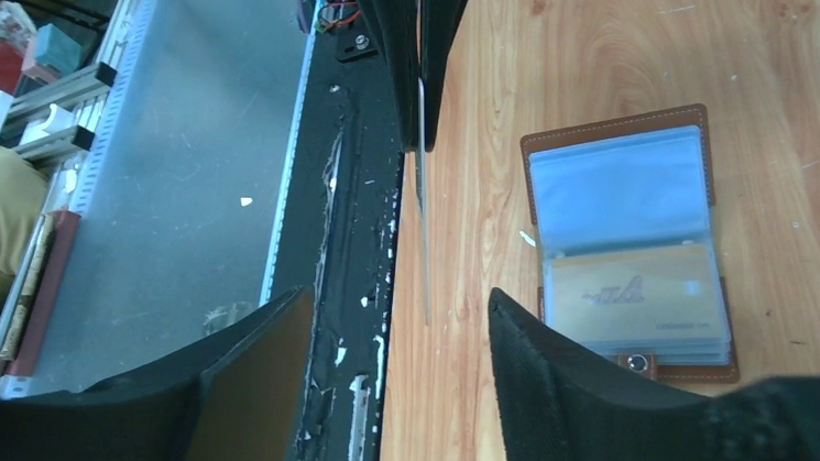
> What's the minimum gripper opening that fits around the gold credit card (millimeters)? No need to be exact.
About 53 millimetres
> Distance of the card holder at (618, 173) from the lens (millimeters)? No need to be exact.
About 276 millimetres
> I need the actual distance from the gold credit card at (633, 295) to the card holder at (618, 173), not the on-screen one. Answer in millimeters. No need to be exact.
About 71 millimetres
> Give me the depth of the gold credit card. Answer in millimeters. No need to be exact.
About 269 millimetres
